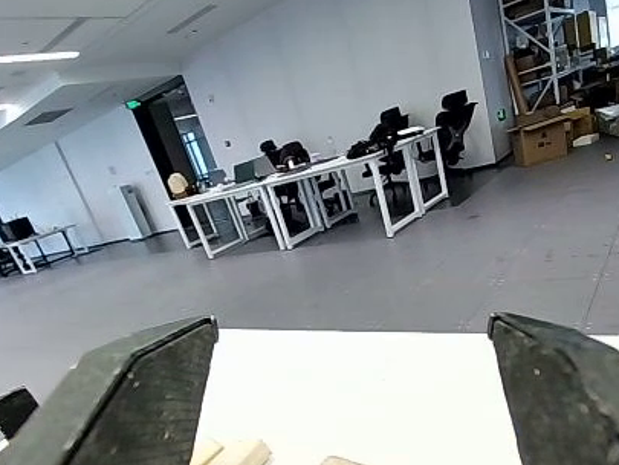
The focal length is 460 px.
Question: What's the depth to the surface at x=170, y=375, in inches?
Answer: 3.0 in or so.

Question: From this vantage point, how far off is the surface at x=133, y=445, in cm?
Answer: Around 6.5 cm.

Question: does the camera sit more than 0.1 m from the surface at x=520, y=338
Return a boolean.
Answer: false

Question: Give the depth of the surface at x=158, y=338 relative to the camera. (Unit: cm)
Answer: Roughly 7.7 cm.

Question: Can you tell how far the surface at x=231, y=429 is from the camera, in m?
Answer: Around 0.459 m.

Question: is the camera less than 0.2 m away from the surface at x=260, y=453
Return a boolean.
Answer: false

